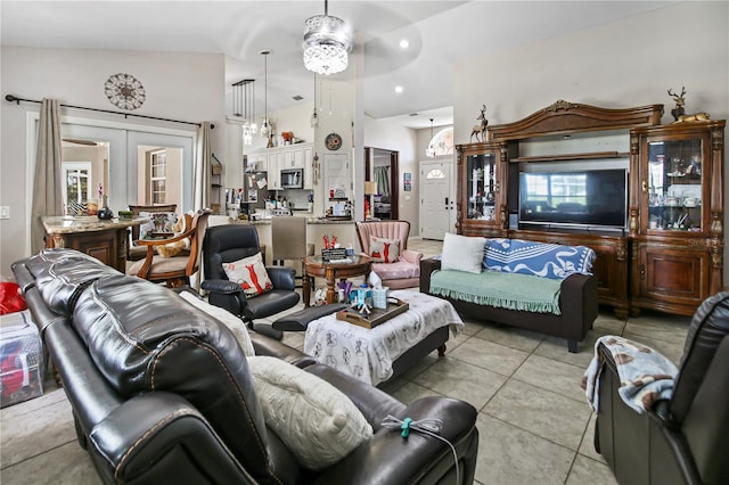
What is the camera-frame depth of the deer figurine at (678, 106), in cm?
378.5
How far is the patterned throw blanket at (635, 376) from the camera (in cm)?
139.7
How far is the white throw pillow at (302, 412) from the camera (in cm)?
98.3
